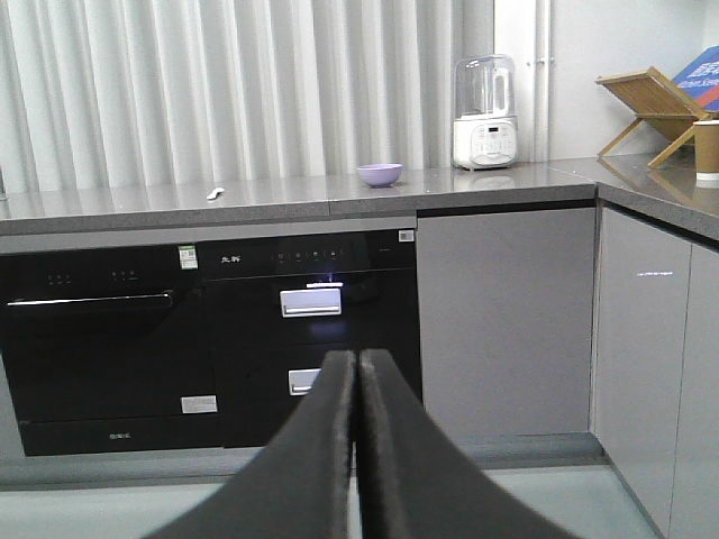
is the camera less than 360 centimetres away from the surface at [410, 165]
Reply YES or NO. YES
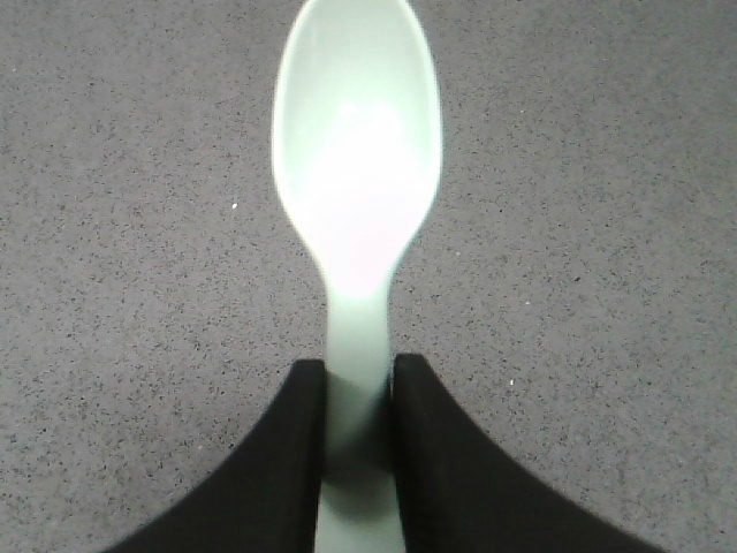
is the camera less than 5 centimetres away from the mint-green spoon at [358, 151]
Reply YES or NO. NO
